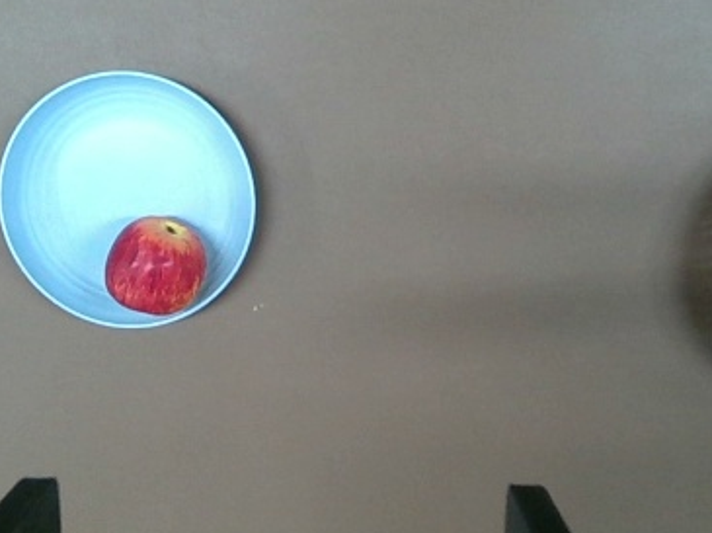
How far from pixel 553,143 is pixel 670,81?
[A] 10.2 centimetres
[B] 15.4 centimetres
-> [A]
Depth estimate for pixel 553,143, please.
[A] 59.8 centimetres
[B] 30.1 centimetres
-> [A]
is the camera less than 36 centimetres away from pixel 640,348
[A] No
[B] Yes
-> [A]
